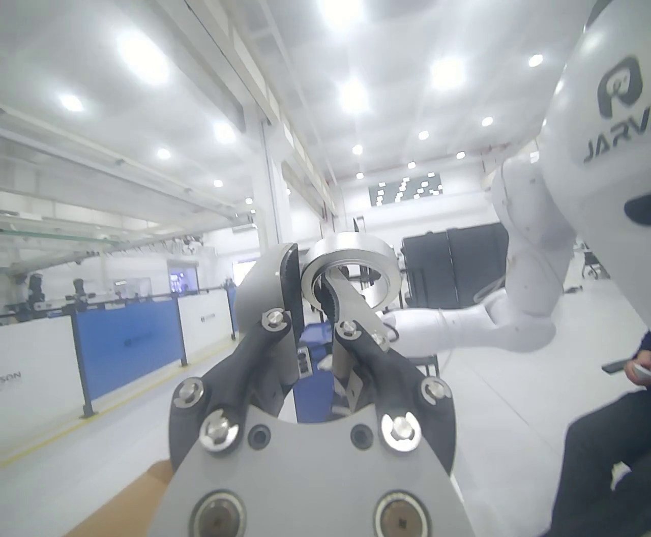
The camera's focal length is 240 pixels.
Is it the surface at <89, 254> or the surface at <82, 169> that's farther from the camera? Answer: the surface at <89, 254>
depth from camera for the surface at <365, 326>
Roughly is fine. Don't use digits. Answer: ten centimetres
Between the surface at <331, 163> and the surface at <177, 268>, which is further from where the shot was taken? Answer: the surface at <331, 163>
